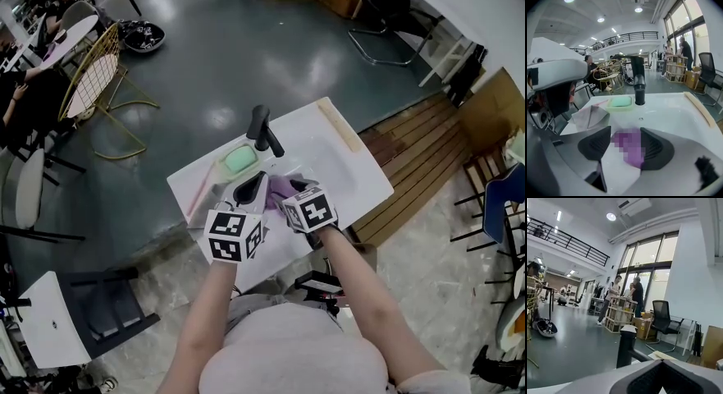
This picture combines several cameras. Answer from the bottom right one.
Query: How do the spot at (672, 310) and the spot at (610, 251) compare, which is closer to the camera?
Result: the spot at (672, 310)
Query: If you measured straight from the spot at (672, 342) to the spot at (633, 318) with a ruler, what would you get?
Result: 1.2 m
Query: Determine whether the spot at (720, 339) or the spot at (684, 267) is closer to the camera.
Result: the spot at (720, 339)
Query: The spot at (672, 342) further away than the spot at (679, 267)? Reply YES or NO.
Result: NO
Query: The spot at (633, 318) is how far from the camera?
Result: 2.4 m
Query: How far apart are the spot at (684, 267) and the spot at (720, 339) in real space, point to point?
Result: 2.2 m
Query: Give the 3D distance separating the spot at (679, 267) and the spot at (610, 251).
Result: 5.0 m
